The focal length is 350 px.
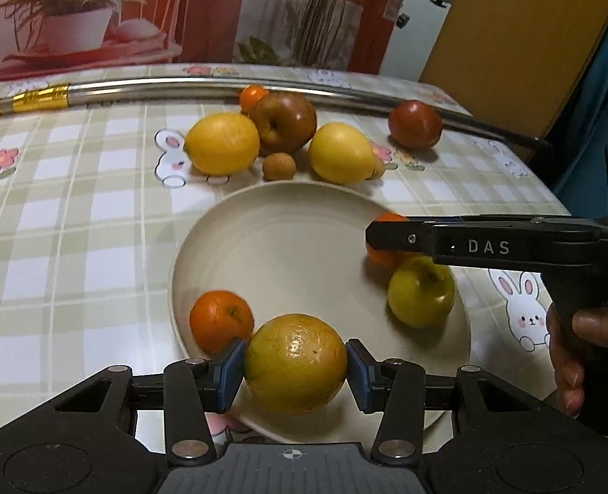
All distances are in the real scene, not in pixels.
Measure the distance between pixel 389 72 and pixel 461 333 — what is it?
1125 mm

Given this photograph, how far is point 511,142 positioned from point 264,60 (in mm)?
548

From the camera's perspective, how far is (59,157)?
26.3cm

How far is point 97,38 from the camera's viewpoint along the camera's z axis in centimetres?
49.8

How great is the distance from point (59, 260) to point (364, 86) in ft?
1.72

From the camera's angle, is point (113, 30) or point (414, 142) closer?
point (414, 142)

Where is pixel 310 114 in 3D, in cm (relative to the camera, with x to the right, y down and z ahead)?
(0.7, -12.2, 30.6)

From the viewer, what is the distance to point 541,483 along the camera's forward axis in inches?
1.59

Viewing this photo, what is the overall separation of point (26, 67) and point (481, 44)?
3.041 ft

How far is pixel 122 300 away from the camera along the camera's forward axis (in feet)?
0.64

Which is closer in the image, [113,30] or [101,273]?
[101,273]

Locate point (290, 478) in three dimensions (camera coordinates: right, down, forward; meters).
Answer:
(-0.002, 0.040, 0.051)

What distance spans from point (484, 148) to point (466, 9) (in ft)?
1.14

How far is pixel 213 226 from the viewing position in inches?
9.02

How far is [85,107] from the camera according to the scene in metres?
0.33

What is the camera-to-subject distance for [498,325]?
262mm

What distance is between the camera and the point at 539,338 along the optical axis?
0.26 meters

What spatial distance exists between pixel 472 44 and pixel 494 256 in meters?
0.68

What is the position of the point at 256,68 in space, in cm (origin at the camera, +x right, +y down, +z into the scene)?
(-7.3, -28.2, 49.7)

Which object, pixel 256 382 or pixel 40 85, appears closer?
pixel 256 382

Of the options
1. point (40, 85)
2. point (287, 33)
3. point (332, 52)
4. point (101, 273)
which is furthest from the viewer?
point (332, 52)

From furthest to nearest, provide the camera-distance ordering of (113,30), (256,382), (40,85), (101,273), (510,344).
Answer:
1. (113,30)
2. (40,85)
3. (510,344)
4. (101,273)
5. (256,382)

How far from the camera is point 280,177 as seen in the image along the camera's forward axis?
29.7cm
